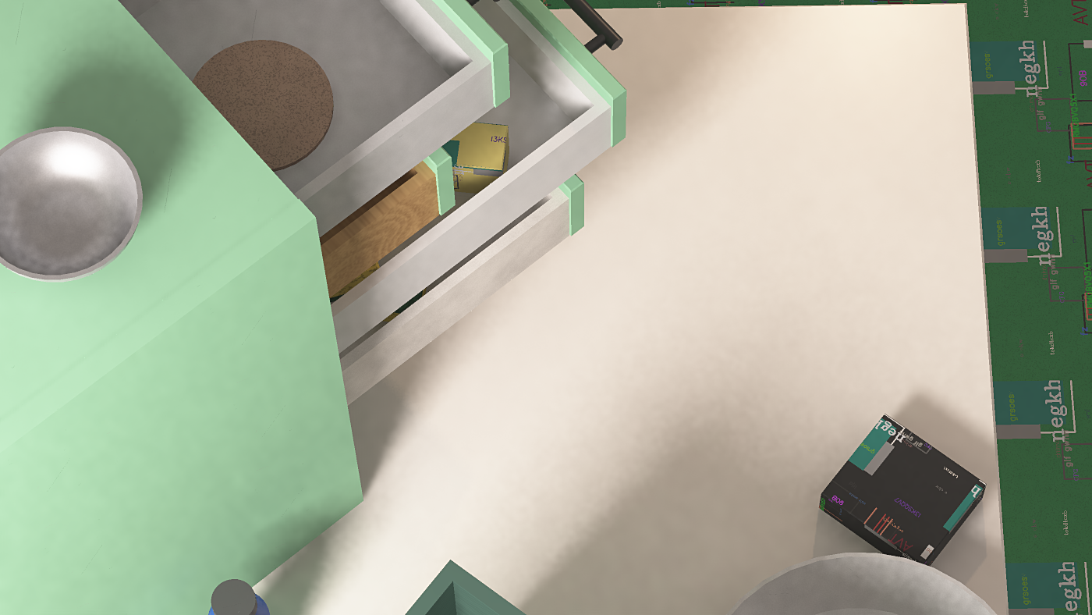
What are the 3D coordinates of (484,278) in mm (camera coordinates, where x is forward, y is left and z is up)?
(2378, 43, 20)

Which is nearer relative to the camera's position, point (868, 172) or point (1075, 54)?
point (868, 172)

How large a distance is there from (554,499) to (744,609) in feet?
0.56

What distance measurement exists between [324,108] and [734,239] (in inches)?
19.02

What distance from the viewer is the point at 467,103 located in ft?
7.00

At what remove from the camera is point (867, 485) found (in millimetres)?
2432

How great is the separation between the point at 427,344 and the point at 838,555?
0.32m

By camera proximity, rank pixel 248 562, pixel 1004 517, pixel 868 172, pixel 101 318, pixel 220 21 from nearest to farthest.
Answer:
pixel 101 318
pixel 220 21
pixel 248 562
pixel 868 172
pixel 1004 517

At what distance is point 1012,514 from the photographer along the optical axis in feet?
10.92

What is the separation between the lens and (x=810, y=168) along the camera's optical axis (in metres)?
2.57

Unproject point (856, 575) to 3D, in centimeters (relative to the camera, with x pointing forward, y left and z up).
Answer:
(240.4, -21.8, -18.8)

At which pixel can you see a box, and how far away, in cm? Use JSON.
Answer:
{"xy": [902, 494], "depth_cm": 242.8}

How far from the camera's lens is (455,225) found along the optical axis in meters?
2.27

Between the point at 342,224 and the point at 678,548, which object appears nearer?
the point at 342,224

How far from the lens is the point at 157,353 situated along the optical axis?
2023mm

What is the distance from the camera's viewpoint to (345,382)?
2342mm

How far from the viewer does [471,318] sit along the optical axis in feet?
8.27

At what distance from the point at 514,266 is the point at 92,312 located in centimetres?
46.1
